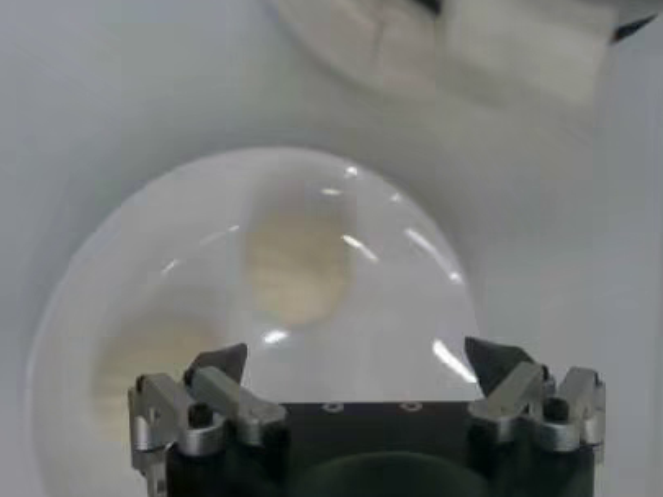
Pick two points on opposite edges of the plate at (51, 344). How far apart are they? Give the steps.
True size ≈ 29.1 cm
Edge pixels: (27, 391), (443, 239)
Size in pixels = √((443 − 27)² + (391 − 239)²) = 443 px
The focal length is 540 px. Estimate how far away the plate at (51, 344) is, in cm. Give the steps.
Depth = focal length × true size / size in pixels = 540 × 29.1 / 443 = 35.5 cm
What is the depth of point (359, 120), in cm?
41.1
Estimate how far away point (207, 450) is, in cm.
14.5
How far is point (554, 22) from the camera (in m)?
0.226
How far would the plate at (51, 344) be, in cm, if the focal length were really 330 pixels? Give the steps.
Depth = focal length × true size / size in pixels = 330 × 29.1 / 443 = 21.7 cm
